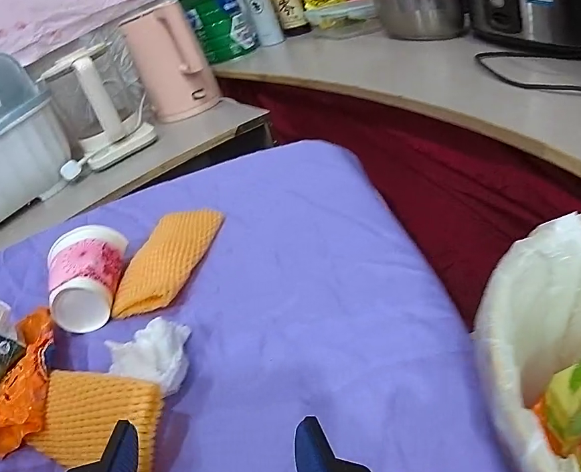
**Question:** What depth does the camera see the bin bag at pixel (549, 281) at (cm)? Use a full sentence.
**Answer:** From where the picture was taken, the bin bag at pixel (549, 281) is about 26.8 cm away.

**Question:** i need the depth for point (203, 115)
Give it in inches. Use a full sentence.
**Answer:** The z-distance from the camera to point (203, 115) is 31.3 in.

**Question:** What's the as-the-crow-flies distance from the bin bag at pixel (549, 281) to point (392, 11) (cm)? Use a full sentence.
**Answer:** The straight-line distance between the bin bag at pixel (549, 281) and point (392, 11) is 63.2 cm.

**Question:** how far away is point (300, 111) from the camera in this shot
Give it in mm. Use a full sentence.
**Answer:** The range from the camera to point (300, 111) is 810 mm.

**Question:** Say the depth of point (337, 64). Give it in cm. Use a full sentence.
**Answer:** From where the picture was taken, point (337, 64) is about 65.6 cm away.

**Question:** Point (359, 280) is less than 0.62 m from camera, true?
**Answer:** yes

